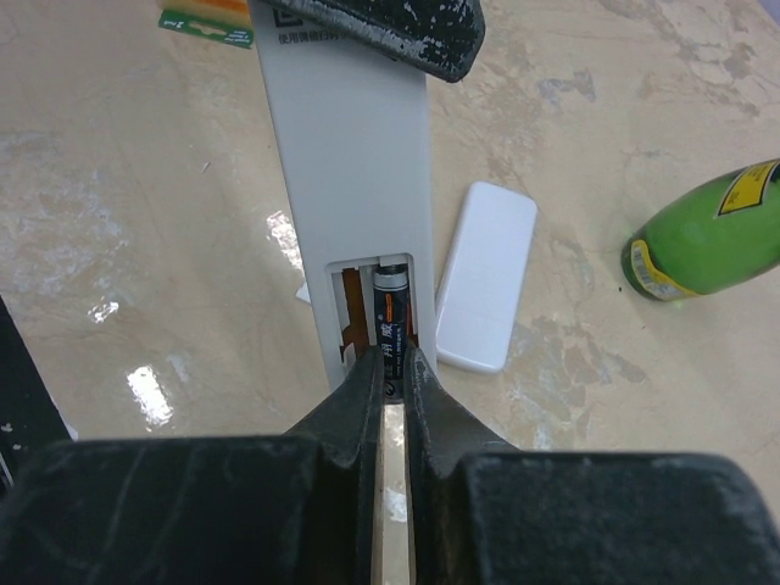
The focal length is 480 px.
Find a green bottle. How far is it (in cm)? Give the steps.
Pixel: (713, 240)
Opposite edges: (692, 191), (727, 285)
Apparent span = √((727 − 692)² + (285 − 191)²) = 100 px
True span ≈ 6.4 cm
Distance from the camera = focal length × true span / apparent span = 480 × 6.4 / 100 = 30.7 cm
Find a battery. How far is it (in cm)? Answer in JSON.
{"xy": [391, 279], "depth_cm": 13.1}
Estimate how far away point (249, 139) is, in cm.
33.9
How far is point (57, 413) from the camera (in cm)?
27.5
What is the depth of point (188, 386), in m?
0.29
